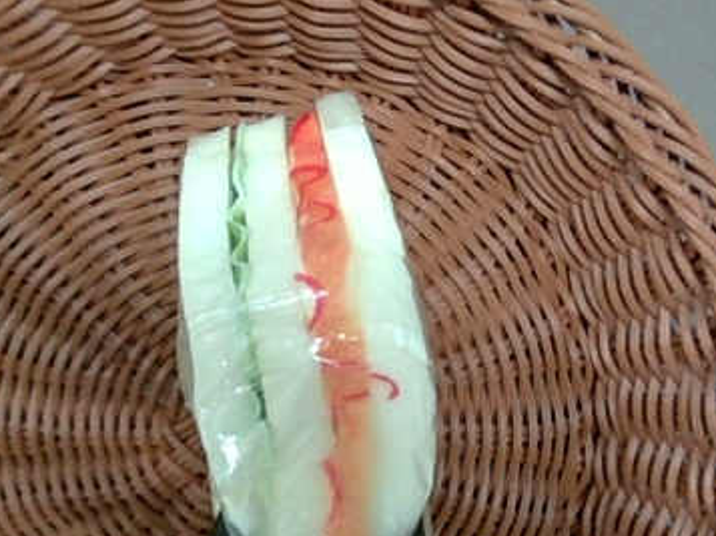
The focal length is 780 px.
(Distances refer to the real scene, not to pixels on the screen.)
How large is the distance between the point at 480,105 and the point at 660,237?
6.2 centimetres

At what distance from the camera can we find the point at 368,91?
23.3 centimetres

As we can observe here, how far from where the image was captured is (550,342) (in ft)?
0.78

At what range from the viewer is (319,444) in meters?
0.14

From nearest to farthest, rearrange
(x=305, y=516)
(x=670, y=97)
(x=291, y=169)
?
(x=305, y=516) < (x=291, y=169) < (x=670, y=97)

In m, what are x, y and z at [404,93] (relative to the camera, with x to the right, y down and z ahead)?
(0.014, -0.051, 0.231)

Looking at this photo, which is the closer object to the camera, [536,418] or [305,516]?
[305,516]

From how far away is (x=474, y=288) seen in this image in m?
0.24

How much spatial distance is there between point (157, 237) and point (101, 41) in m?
0.06

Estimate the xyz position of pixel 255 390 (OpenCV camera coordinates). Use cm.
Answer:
(-1.9, 2.3, 14.5)

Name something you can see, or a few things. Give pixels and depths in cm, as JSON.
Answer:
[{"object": "sandwich", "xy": [303, 410], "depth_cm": 14.2}]

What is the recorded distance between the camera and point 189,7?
214mm

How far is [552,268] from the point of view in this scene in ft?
0.79

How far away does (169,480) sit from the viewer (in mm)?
240

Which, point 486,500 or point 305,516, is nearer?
point 305,516

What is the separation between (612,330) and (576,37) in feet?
0.29

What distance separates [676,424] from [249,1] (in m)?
0.17

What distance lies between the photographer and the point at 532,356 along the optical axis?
237 millimetres
